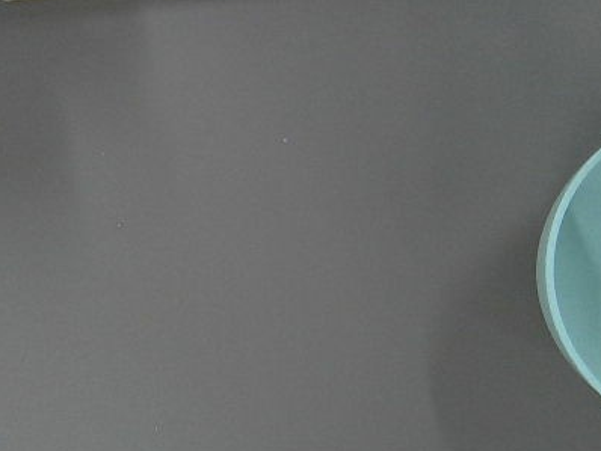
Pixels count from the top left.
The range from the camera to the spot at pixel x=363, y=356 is 34.0 cm.
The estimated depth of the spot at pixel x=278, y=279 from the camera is 34.1 cm.
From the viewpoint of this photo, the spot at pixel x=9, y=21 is 34.3 cm away.
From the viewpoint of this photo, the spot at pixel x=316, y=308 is 34.1 cm away.
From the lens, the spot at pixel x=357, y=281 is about 34.3 cm away.
